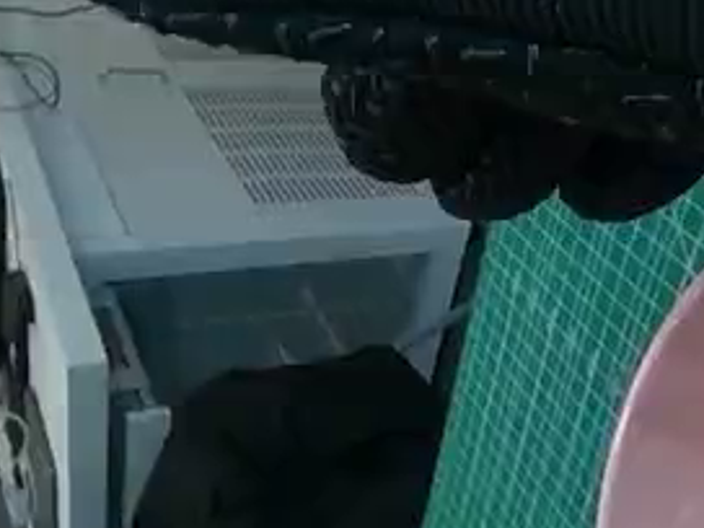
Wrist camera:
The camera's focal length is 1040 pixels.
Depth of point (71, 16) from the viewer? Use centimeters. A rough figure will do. 143 cm
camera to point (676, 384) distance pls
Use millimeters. 141 mm
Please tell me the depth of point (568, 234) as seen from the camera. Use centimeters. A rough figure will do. 42 cm
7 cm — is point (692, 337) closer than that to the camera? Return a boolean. False
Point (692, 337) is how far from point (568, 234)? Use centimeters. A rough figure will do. 29 cm
